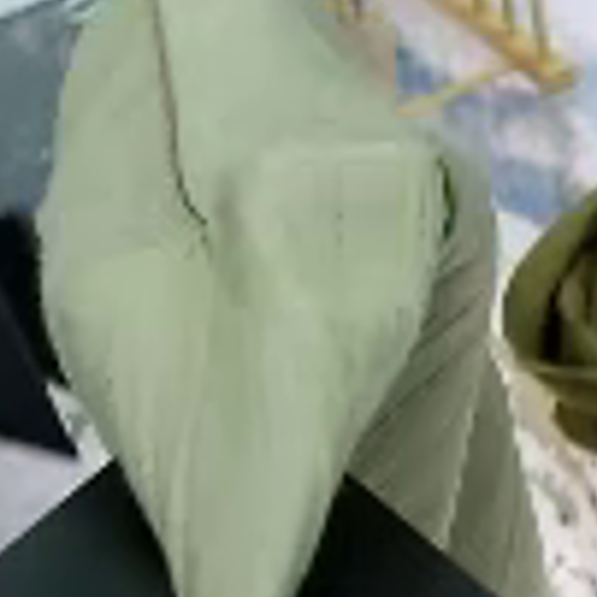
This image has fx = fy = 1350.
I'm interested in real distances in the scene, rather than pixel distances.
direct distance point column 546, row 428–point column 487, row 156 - 0.24 metres
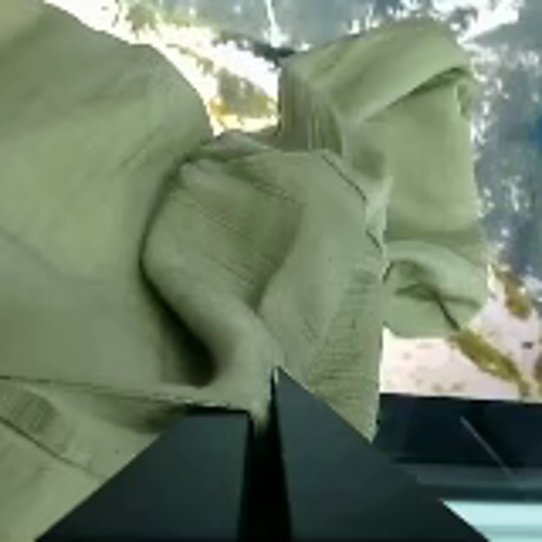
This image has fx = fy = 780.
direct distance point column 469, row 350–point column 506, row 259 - 0.06 metres
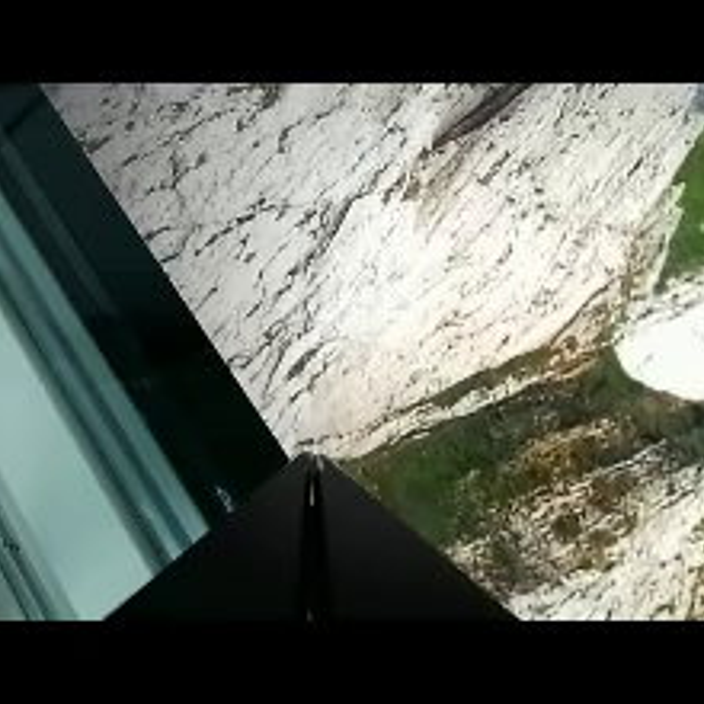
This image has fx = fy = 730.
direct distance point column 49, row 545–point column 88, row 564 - 0.03 metres
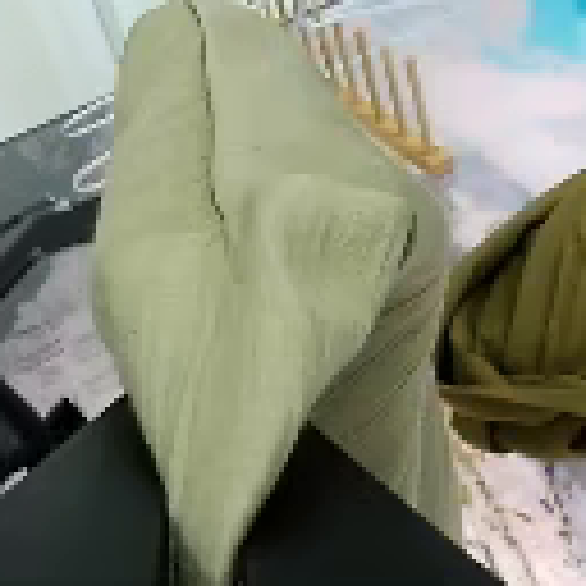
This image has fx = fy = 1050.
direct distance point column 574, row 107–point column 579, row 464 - 0.42 metres
